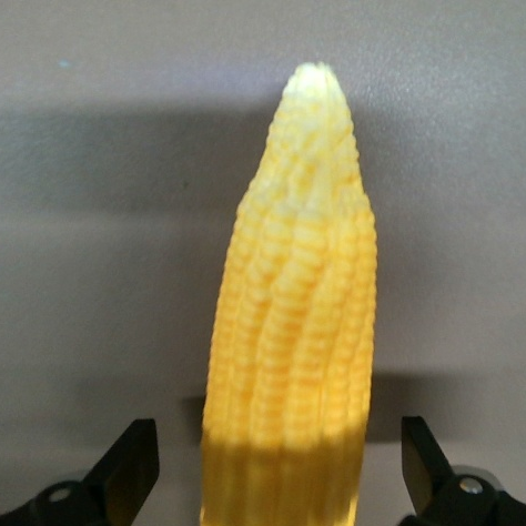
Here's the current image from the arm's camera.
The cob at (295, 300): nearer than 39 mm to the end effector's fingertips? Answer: no
